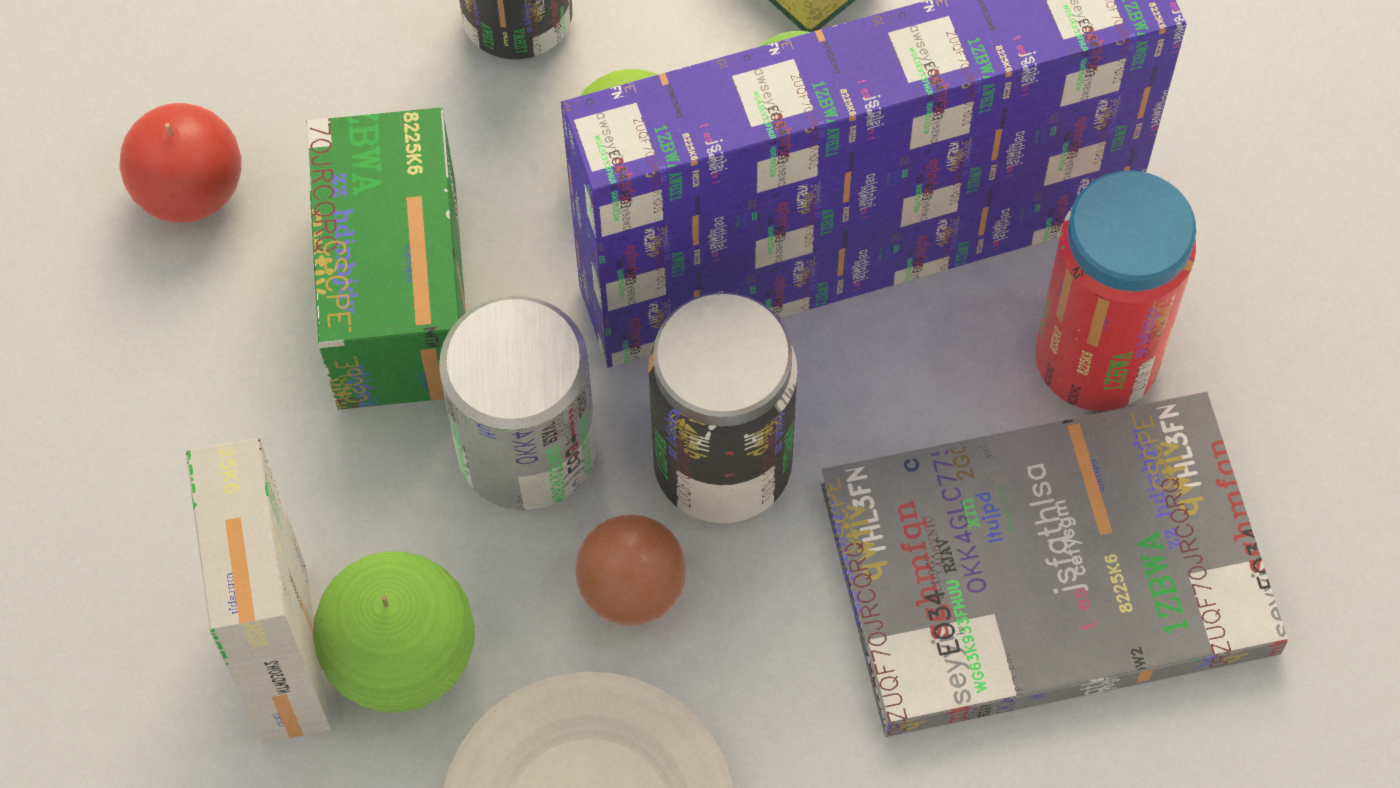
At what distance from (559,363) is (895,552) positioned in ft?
0.664

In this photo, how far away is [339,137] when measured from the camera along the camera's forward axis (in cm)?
147.5

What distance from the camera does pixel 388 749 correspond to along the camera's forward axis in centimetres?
141.4

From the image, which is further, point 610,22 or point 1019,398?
point 610,22

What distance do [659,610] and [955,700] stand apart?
0.510ft

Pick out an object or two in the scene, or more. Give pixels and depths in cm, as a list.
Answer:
- book (1050, 563): 143.3 cm
- box (384, 253): 144.5 cm

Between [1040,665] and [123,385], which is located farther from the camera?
[123,385]

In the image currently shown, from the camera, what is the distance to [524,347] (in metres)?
1.388

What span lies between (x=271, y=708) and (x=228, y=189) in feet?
1.004

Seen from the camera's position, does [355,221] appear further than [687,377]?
Yes

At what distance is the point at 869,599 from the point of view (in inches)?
56.11

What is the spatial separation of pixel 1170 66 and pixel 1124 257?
11.0 centimetres

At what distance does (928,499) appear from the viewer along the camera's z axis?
144.9cm

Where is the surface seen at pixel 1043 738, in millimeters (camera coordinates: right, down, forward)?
(174, 174, 1414)

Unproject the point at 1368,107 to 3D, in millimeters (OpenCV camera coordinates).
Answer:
(376, -161, 1571)

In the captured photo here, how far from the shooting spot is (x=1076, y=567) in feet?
4.697

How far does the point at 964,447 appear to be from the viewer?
4.794 ft

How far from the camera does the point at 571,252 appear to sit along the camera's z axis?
1.536 meters
